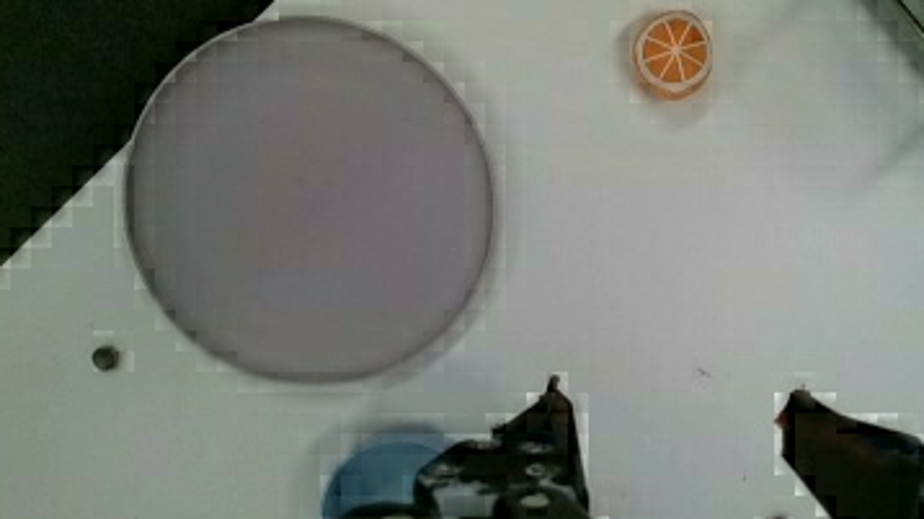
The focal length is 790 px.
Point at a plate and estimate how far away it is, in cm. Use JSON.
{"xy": [311, 197], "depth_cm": 52.8}
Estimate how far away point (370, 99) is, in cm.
52.7
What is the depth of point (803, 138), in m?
0.545
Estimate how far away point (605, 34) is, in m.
0.546
